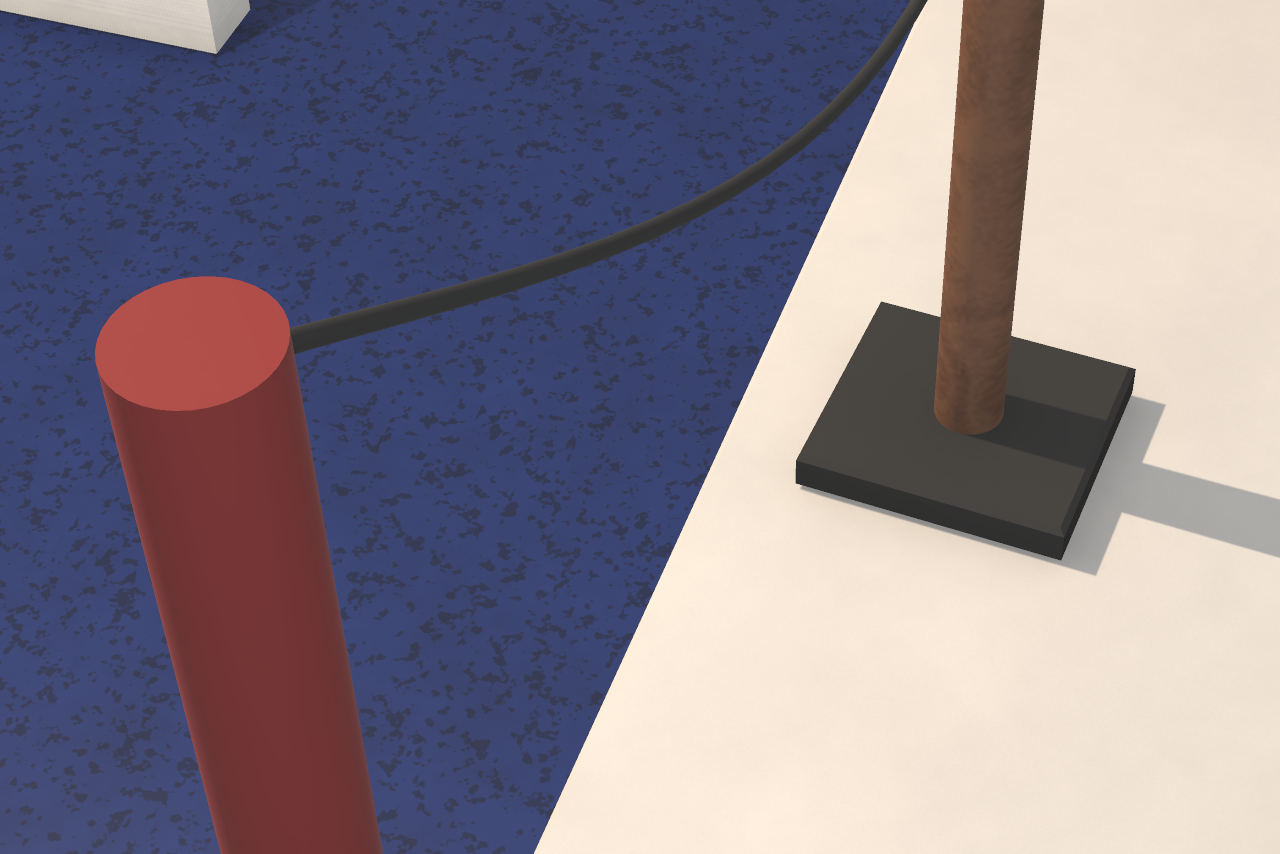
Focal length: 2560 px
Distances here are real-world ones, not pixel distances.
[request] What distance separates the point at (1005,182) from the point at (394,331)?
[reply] About 45.0 in
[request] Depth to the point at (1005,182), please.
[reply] About 30.1 in
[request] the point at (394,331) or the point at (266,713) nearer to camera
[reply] The point at (266,713)
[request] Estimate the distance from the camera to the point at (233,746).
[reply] About 14.8 in
